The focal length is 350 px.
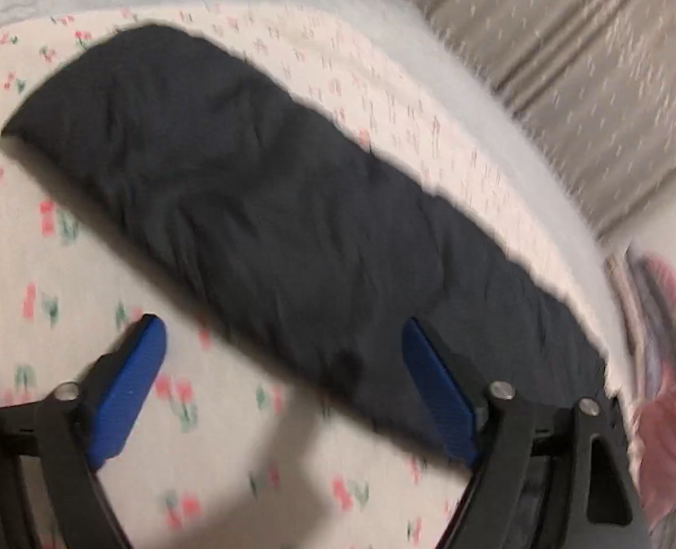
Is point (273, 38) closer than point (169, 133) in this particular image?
No

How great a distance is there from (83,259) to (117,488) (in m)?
0.070

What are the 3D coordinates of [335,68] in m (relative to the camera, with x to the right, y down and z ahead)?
(0.003, -0.184, 0.276)

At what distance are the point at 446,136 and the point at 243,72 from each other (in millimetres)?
289

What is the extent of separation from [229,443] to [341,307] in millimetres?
67

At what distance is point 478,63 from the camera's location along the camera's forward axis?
1726mm

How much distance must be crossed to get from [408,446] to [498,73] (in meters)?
2.252

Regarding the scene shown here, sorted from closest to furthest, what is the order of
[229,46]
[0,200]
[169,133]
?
[0,200] < [169,133] < [229,46]

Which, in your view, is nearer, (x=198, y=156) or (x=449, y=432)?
(x=449, y=432)

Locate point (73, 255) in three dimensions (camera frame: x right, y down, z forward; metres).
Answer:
(-0.080, -0.004, 0.084)

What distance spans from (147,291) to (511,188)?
532 mm

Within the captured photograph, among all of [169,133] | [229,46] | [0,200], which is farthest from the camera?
[229,46]

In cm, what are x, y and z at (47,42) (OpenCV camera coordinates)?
(-14.2, -11.4, 9.7)

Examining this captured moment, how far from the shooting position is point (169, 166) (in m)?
0.113

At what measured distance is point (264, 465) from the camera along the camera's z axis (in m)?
0.097

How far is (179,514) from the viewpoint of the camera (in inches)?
2.88

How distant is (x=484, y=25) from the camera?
155.3cm

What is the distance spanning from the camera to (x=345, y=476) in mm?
112

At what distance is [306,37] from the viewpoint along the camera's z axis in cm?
27.8

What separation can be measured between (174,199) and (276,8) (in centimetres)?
30.5

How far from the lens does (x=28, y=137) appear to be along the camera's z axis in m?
0.077

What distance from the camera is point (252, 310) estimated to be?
0.113 m

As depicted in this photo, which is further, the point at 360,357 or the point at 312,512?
the point at 360,357
